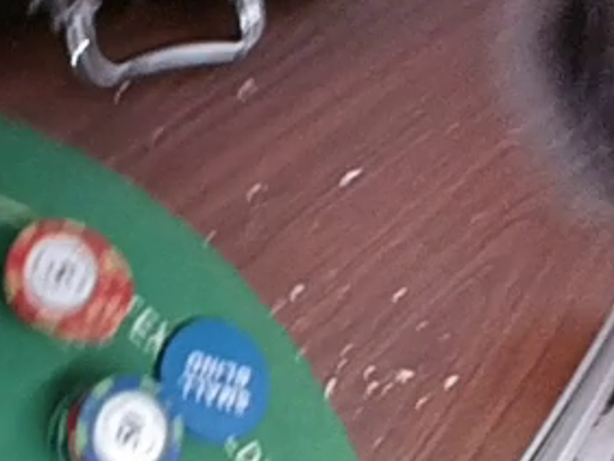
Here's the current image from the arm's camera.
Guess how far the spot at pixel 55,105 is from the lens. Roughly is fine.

12 inches

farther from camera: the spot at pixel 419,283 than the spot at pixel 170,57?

yes

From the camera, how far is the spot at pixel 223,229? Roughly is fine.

13 inches

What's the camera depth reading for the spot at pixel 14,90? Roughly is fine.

11 inches

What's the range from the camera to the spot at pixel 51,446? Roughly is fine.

9 inches

